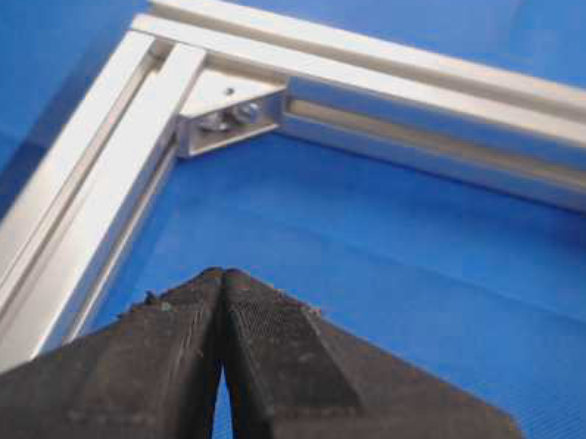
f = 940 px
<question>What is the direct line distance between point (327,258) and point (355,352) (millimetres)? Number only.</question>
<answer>132</answer>
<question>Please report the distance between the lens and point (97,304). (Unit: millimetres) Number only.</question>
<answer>213</answer>
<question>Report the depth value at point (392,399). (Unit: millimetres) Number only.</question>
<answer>85</answer>
